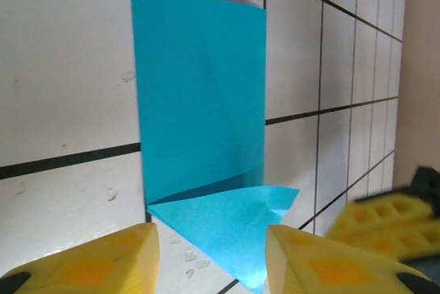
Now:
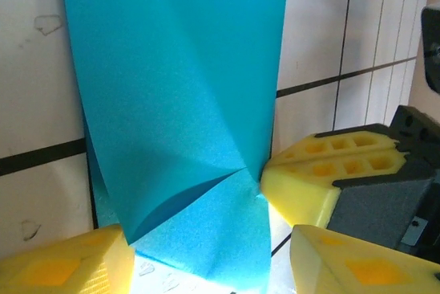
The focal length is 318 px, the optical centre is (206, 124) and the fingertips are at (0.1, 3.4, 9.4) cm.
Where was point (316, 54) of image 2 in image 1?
[296, 93]
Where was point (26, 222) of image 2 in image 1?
[109, 190]
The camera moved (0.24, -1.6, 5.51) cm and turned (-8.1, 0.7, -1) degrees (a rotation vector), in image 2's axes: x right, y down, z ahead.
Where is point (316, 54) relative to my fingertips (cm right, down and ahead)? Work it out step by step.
Same point in image 1: (296, 93)
Lens distortion: small
With the camera's turn undone = (296, 93) rotated by (8.1, -0.7, 1) degrees = (295, 48)
Parallax in x = 295 - 316 = -21 px
Pixels from centre = 295 - 206 = 89 px
Depth = (focal length · move right - pixels from centre · move ahead) / parallax = (318 · 0.24 - 89 · 5.51) / (-21) = (76.32 - 490.39) / (-21) = -414.07 / (-21) = 19.7 cm
Right of the camera = (x - centre x) · depth / focal length = (316 - 206) · 19.7 / 318 = 6.8 cm
Down from the camera = (y - centre y) · depth / focal length = (54 - 124) · 19.7 / 318 = -4.3 cm
From the fingertips = (right, down, depth) - fingertips = (6.8, -4.3, 19.7) - (0.1, 3.4, 9.4) = (6.7, -7.7, 10.3) cm
Between the fingers? no
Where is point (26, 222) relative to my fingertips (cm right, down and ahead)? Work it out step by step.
Same point in image 1: (109, 190)
Lens distortion: small
With the camera's turn undone = (109, 190) rotated by (8.1, -0.7, 1) degrees = (106, 143)
Parallax in x = 106 - 26 = 80 px
Pixels from centre = 106 - 206 = -100 px
Depth = (focal length · move right - pixels from centre · move ahead) / parallax = (318 · 0.24 - (-100) · 5.51) / 80 = (76.32 - (-551)) / 80 = 627.32 / 80 = 7.8 cm
Right of the camera = (x - centre x) · depth / focal length = (26 - 206) · 7.8 / 318 = -4.4 cm
Down from the camera = (y - centre y) · depth / focal length = (222 - 124) · 7.8 / 318 = 2.4 cm
From the fingertips = (right, down, depth) - fingertips = (-4.4, 2.4, 7.8) - (0.1, 3.4, 9.4) = (-4.5, -1.0, -1.6) cm
Between the fingers? maybe
